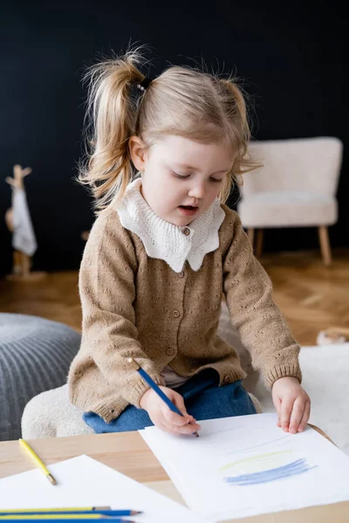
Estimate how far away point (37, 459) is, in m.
1.15
